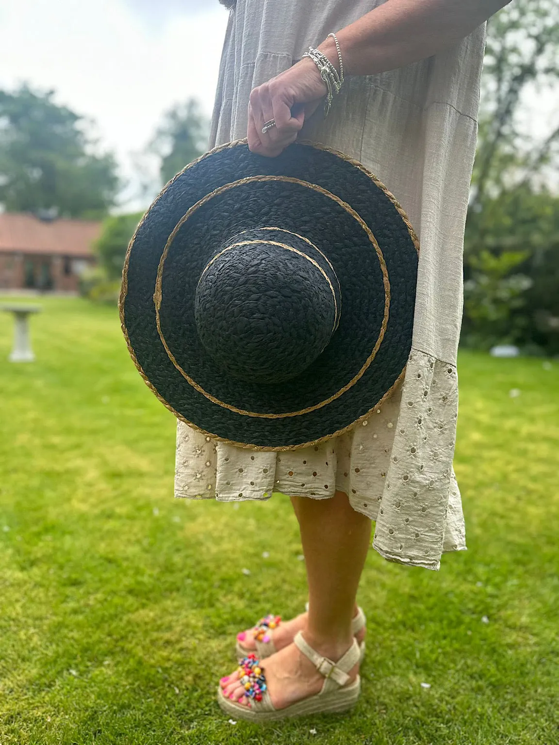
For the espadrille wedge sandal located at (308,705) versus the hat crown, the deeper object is the espadrille wedge sandal.
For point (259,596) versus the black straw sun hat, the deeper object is point (259,596).
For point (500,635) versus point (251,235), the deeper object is point (500,635).
